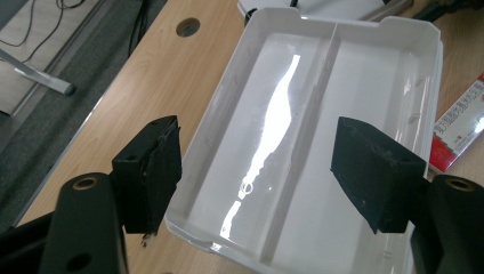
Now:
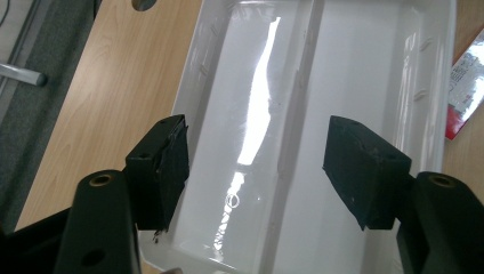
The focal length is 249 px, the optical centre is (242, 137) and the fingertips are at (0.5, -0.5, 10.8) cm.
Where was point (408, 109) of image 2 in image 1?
[403, 129]
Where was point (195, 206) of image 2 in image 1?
[213, 189]
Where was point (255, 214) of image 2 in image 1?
[265, 200]
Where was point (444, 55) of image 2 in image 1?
[433, 87]
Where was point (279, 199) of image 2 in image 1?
[287, 190]
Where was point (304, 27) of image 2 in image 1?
[323, 57]
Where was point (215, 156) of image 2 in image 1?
[236, 150]
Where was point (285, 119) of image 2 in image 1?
[300, 125]
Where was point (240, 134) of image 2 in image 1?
[260, 134]
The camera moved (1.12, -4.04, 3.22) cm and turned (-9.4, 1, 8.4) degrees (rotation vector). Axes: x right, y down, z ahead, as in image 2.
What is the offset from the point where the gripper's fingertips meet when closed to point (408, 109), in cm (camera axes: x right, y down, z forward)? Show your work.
Match in image 1: (403, 129)
Lens distortion: small
Without the rotation = (403, 129) rotated by (9.4, -1, -8.4) degrees = (395, 64)
Disparity in y = 64 - 109 = -45 px
Pixels from centre = 64 - 137 = -73 px
Depth = (focal length * move down - pixels from centre * move ahead) / disparity = (249 * (-4.04) - (-73) * 3.22) / (-45) = (-1005.96 - (-235.06)) / (-45) = -770.9 / (-45) = 17.1 cm
Right of the camera = (x - centre x) * depth / focal length = (408 - 242) * 17.1 / 249 = 11.4 cm
Down from the camera = (y - centre y) * depth / focal length = (109 - 137) * 17.1 / 249 = -1.9 cm
Offset = (right, down, depth) - fingertips = (11.4, -1.9, 17.1) - (0.5, -0.5, 10.8) = (10.9, -1.4, 6.3) cm
Between the fingers? no
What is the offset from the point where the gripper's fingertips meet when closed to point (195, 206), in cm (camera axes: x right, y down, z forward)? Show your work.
Match in image 1: (213, 189)
Lens distortion: small
Without the rotation = (213, 189) rotated by (9.4, -1, -8.4) degrees = (214, 152)
Disparity in y = 152 - 206 = -54 px
Pixels from centre = 152 - 137 = 15 px
Depth = (focal length * move down - pixels from centre * move ahead) / disparity = (249 * (-4.04) - 15 * 3.22) / (-54) = (-1005.96 - 48.3) / (-54) = -1054.26 / (-54) = 19.5 cm
Right of the camera = (x - centre x) * depth / focal length = (195 - 242) * 19.5 / 249 = -3.7 cm
Down from the camera = (y - centre y) * depth / focal length = (206 - 137) * 19.5 / 249 = 5.4 cm
Offset = (right, down, depth) - fingertips = (-3.7, 5.4, 19.5) - (0.5, -0.5, 10.8) = (-4.2, 5.9, 8.7) cm
Between the fingers? no
